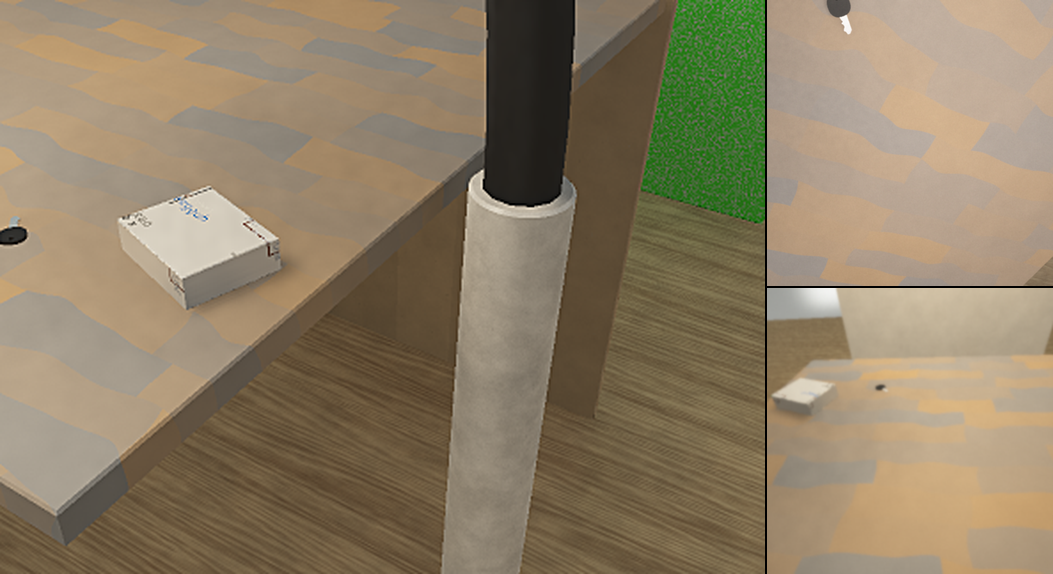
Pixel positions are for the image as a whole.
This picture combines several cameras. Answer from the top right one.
Report the depth value at the spot at pixel (821,145). A rough figure will do. Answer: 416mm
What's the z-distance of the key seen at (840,11) from the camera? A rough figure will do. Answer: 335mm
Report the depth value at the spot at pixel (887,134). A rough figure will do. Answer: 430mm
Tell me the distance from the viewpoint to the spot at pixel (1020,194). A rough figure will do. Answer: 548mm
The key seen at (840,11) to the spot at pixel (1049,266), how far? A rough figure will do. Answer: 2255mm
Is the spot at pixel (868,212) less than 200mm from the camera? Answer: no
From the viewpoint of this shot, is the spot at pixel (1049,266) under 4500mm away? Answer: yes
